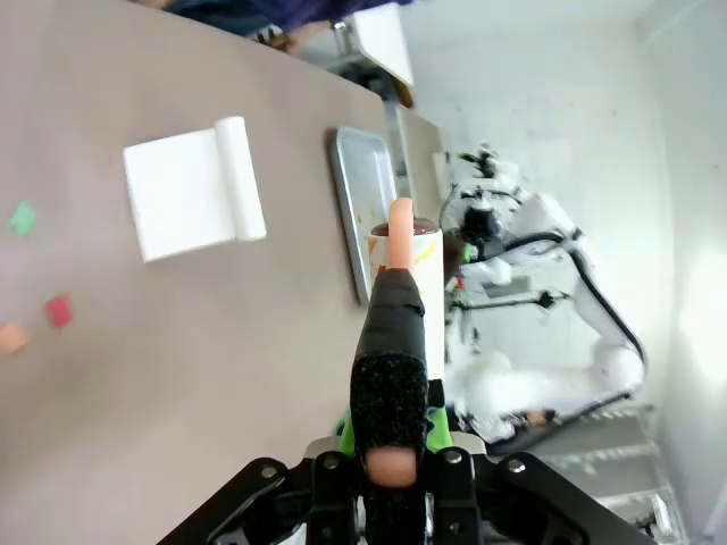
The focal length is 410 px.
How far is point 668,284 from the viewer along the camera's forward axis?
3074mm

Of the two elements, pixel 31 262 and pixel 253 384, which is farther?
pixel 253 384

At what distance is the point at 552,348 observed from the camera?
11.844 feet

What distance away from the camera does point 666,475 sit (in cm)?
256.9

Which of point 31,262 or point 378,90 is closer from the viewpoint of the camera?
point 31,262

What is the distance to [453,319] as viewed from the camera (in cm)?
242.4

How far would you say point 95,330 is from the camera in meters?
0.272

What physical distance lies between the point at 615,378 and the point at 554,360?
3154 millimetres

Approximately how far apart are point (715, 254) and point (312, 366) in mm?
3031

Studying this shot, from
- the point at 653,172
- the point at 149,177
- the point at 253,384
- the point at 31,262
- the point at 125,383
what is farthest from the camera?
the point at 653,172

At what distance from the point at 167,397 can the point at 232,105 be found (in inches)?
13.52

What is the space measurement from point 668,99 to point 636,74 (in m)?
0.449

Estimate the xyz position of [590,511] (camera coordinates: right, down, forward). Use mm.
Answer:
(51, 53, 73)

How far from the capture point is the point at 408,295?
14.1cm

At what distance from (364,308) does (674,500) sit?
3418 millimetres

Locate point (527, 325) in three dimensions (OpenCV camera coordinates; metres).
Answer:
(1.513, 0.442, 3.653)

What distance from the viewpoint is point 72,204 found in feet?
0.843

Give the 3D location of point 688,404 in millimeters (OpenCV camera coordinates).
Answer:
(2661, 1045, 2538)

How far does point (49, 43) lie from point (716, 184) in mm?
3274

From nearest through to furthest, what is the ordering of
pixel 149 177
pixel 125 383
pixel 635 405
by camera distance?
pixel 125 383 < pixel 149 177 < pixel 635 405

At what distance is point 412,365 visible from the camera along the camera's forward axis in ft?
0.326

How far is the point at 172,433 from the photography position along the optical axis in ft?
1.083
